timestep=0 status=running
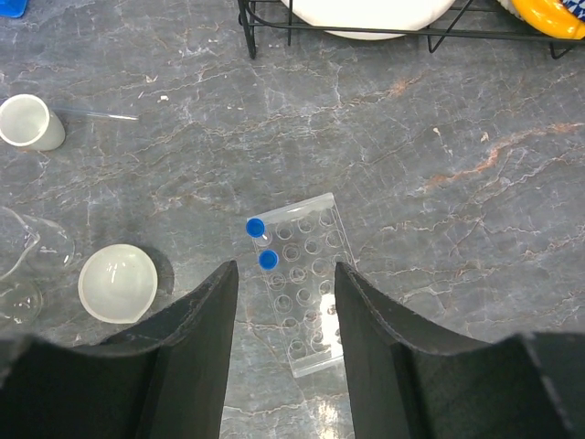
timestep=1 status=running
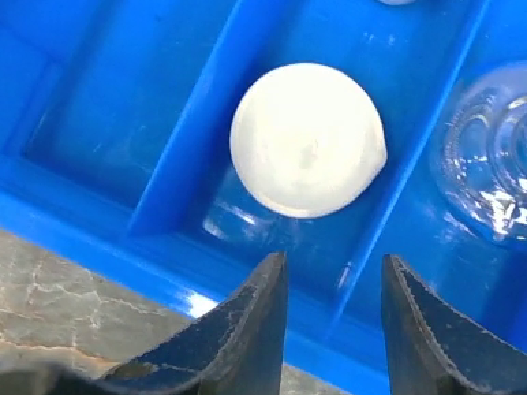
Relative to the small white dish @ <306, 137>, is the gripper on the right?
Yes.
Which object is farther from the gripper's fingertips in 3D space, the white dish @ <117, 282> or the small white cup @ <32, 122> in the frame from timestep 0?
small white cup
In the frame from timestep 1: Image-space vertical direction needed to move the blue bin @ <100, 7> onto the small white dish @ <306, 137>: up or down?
down
